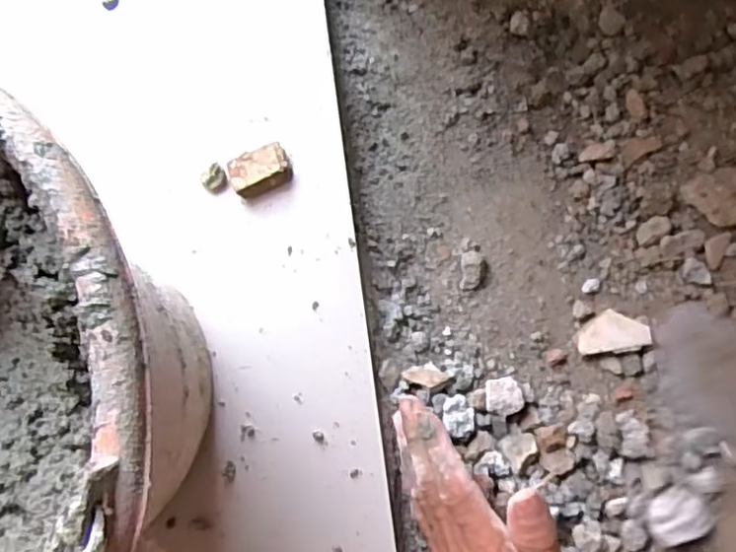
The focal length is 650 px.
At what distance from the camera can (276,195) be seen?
41.3 centimetres

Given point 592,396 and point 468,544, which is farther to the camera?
point 592,396

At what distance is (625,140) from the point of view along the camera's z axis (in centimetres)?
42.8

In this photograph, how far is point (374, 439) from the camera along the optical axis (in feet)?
1.29

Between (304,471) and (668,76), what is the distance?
0.34 meters

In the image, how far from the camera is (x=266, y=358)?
407 millimetres

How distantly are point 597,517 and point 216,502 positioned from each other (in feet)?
0.77

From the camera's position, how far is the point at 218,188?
414mm

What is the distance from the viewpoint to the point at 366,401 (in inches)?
15.57

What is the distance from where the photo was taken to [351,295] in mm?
403

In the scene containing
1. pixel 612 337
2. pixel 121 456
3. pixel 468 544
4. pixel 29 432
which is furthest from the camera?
pixel 612 337

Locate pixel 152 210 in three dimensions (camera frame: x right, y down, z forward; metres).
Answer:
(-0.138, -0.042, 0.418)

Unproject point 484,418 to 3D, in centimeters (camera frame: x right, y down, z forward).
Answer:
(7.3, 8.9, 40.8)

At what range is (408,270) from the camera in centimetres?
43.4

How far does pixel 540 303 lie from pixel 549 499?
12.1 centimetres

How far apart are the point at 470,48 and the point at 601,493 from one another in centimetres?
29.3

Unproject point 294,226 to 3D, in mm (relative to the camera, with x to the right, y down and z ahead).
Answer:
(-46, -31, 411)

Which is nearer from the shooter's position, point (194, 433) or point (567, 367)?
point (194, 433)

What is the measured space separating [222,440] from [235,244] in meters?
0.12

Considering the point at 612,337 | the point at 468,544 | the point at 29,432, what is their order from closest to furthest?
the point at 29,432 < the point at 468,544 < the point at 612,337

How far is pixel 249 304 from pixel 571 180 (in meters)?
0.22

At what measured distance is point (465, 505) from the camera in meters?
0.35
